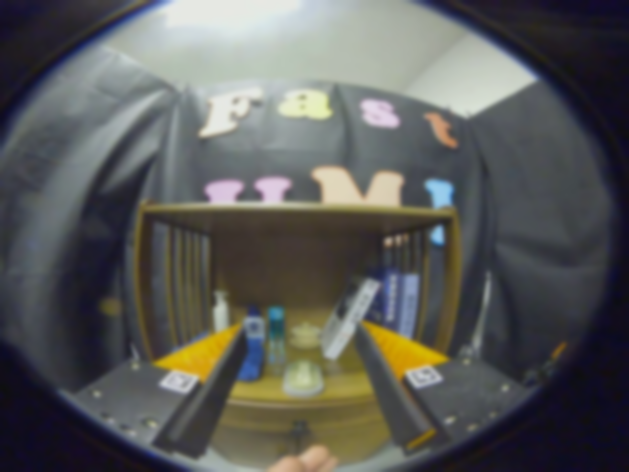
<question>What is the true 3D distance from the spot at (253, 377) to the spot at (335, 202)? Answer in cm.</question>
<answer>61.7</answer>
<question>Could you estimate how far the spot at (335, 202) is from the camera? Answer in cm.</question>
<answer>70.5</answer>
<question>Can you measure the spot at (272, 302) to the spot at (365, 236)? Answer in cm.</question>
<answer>37.0</answer>
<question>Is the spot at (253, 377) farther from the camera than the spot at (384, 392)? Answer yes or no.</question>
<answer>yes</answer>
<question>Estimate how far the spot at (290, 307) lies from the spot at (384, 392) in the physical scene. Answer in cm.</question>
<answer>58.9</answer>
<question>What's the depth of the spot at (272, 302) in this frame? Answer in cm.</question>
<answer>61.9</answer>
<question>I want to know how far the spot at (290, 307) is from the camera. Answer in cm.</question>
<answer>62.2</answer>
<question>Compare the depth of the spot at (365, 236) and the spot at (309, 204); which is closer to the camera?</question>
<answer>spot at (309, 204)</answer>
